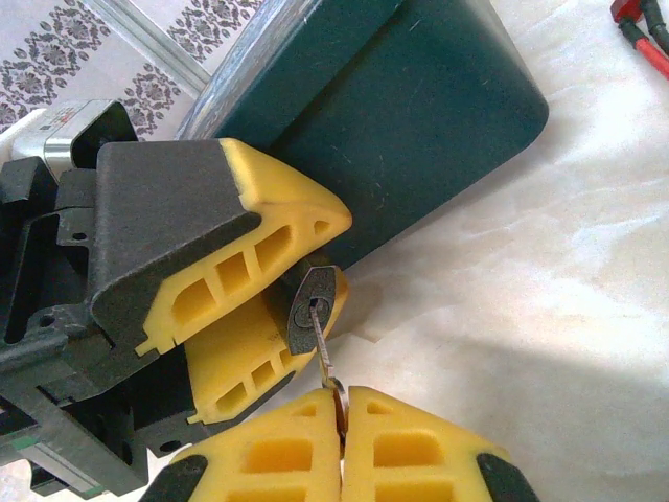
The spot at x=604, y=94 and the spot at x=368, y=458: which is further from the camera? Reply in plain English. That's the spot at x=604, y=94.
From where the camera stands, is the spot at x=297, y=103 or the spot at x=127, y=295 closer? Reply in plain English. The spot at x=127, y=295, I think.
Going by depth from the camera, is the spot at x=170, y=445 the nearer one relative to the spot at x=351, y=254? yep
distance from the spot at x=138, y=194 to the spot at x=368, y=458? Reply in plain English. Roughly 7.7 cm in a straight line.
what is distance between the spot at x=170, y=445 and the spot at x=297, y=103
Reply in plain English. About 10.2 cm, straight-line.
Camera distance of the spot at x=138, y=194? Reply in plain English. Around 9.7 cm.
